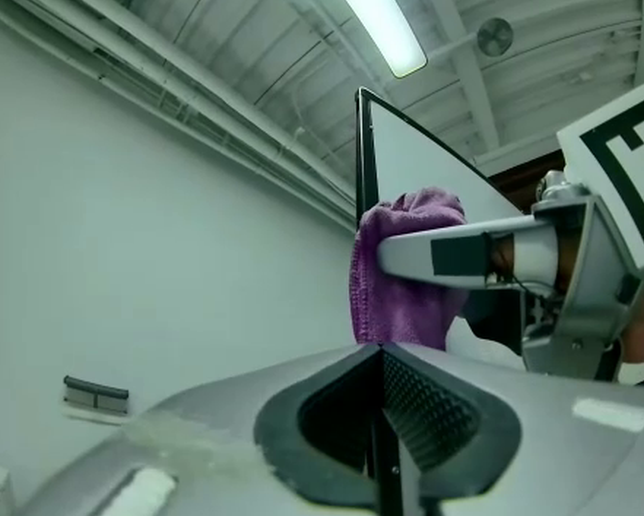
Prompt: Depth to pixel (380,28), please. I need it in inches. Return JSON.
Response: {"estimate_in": 25}

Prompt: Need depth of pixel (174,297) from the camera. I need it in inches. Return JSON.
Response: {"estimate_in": 44}

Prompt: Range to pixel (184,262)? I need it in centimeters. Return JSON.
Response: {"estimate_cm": 119}

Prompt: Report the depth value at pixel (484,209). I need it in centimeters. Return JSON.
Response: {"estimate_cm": 33}

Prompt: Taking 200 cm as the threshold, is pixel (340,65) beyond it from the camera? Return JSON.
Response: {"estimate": false}

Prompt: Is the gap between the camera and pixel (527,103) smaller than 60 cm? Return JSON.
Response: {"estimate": false}

